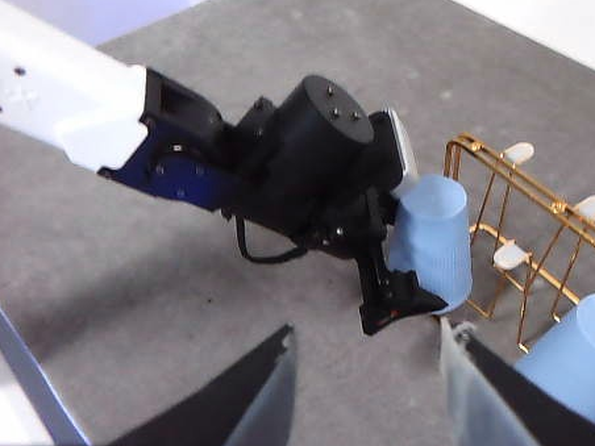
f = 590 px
(1) Find a rack and give the pixel.
Solution: column 566, row 220
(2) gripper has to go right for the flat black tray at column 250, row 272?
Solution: This photo doesn't show any flat black tray.
